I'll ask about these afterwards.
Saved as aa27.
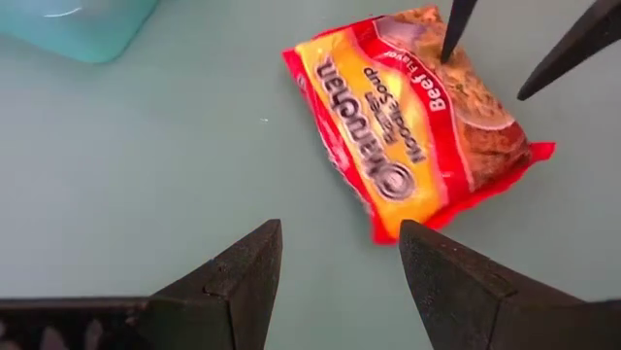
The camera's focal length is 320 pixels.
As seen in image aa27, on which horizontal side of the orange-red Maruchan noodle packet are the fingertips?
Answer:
left
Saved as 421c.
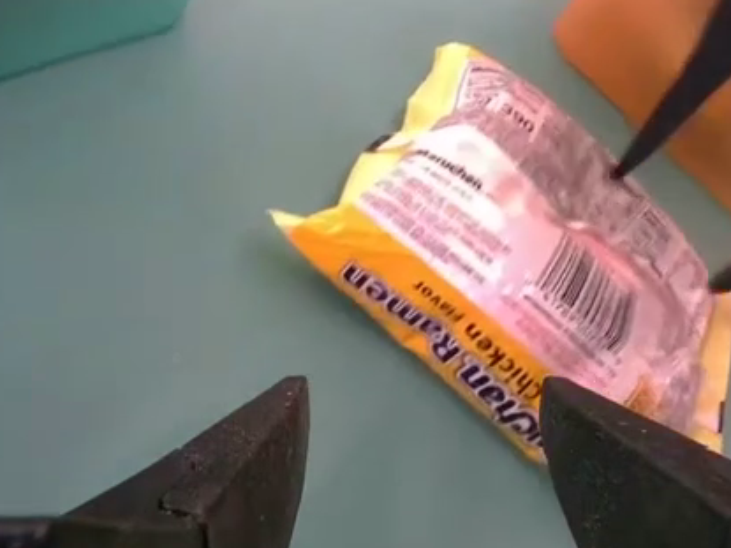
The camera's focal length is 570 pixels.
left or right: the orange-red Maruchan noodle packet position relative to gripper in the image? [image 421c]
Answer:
right
